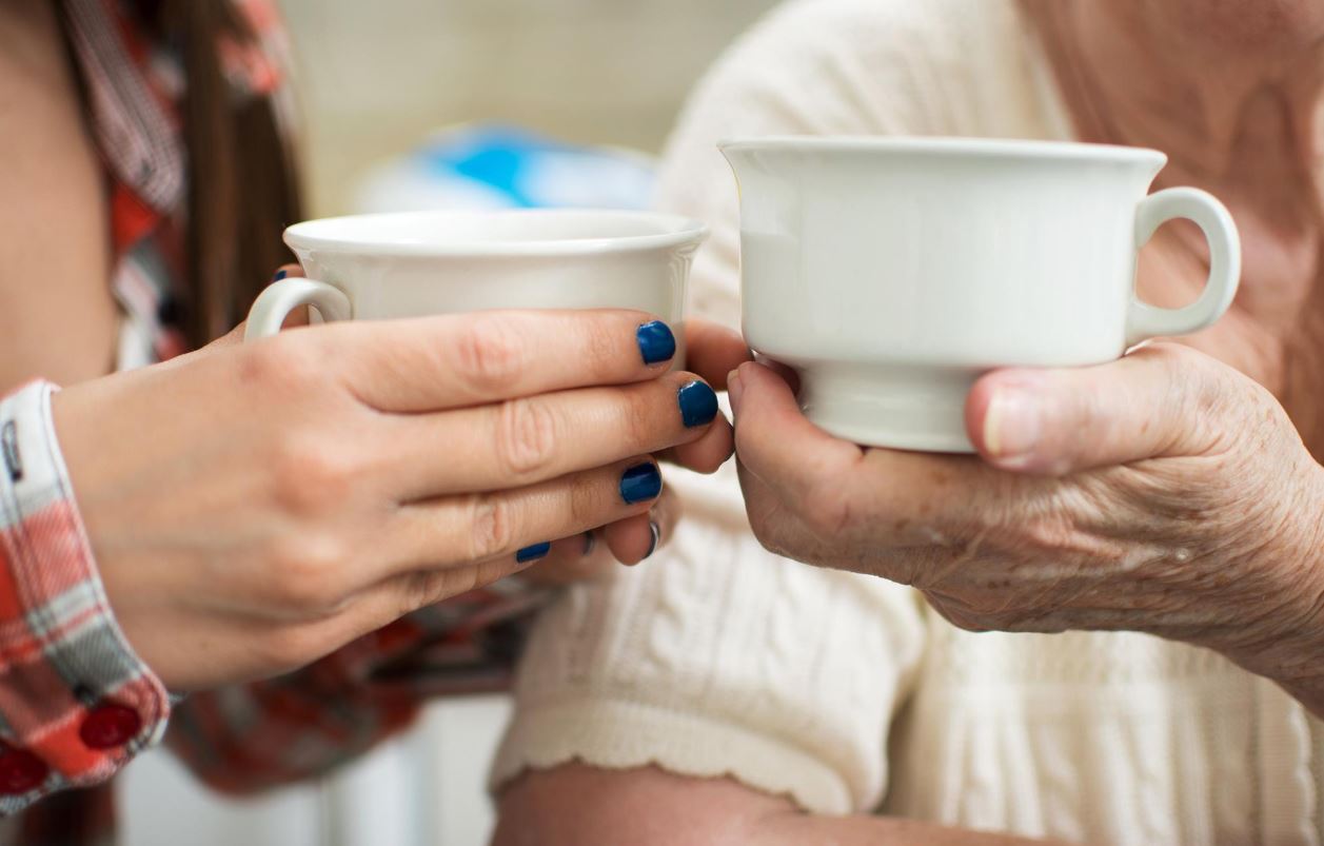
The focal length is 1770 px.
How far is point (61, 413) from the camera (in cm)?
42.1
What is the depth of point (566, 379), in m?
0.421
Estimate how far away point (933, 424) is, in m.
0.403
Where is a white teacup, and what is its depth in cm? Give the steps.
Location: (952, 269)
Endpoints: (742, 284), (1238, 246)
Span in pixels = sqrt((1238 - 742)**2 + (284 - 246)**2) = 497 px
Real span ~ 11.0 cm
Depth = focal length * real span / span in pixels = 1770 * 11.0 / 497 = 39.2 cm
